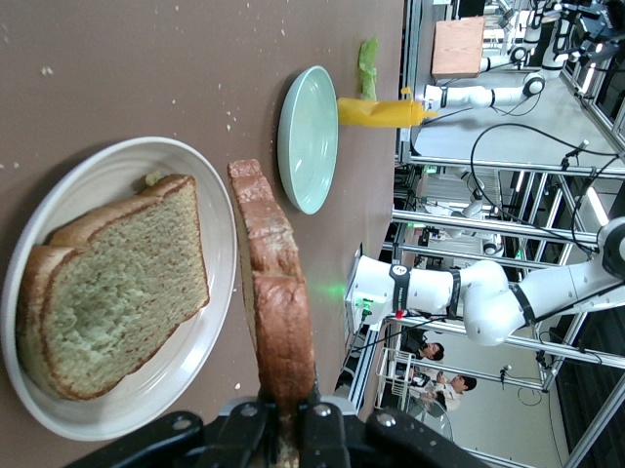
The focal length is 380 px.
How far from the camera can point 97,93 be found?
22.0 cm

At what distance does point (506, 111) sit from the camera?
2.459 m

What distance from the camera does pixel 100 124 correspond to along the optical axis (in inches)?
8.81

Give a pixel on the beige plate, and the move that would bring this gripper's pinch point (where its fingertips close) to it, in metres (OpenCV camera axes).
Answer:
[210, 336], offset (-0.083, 0.025, 0.169)

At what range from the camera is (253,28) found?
372 mm

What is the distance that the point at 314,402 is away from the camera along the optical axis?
12.3cm

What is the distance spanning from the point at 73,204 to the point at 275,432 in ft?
0.553

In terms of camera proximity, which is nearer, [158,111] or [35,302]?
[35,302]

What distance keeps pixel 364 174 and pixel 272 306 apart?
0.893 metres

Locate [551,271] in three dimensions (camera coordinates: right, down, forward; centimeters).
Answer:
(53.9, 7.7, 86.1)

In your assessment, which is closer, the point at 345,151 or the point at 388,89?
the point at 345,151

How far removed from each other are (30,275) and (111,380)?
3.44 inches

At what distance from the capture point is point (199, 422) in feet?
0.364

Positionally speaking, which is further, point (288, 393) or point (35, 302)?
point (35, 302)

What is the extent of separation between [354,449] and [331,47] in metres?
0.611

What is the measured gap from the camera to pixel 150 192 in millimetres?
251

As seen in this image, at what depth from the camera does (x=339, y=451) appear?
0.090 m

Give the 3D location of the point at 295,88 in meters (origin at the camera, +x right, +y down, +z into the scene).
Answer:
(-0.024, -0.175, 0.440)
